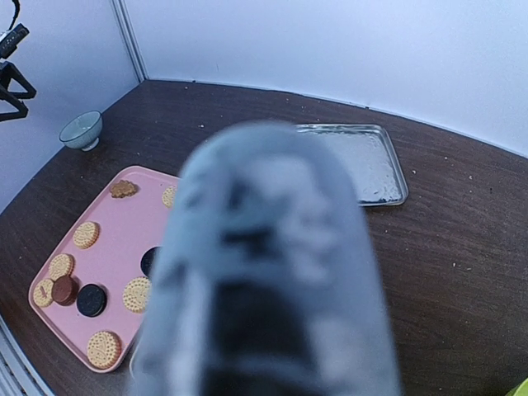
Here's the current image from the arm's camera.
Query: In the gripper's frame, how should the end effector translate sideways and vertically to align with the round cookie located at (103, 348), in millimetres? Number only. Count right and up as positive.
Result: -198, -184
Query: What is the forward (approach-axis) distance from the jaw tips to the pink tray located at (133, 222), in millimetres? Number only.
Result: 283
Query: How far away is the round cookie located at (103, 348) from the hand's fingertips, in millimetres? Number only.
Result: 289
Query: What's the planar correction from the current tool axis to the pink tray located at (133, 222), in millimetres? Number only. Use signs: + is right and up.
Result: -210, -109
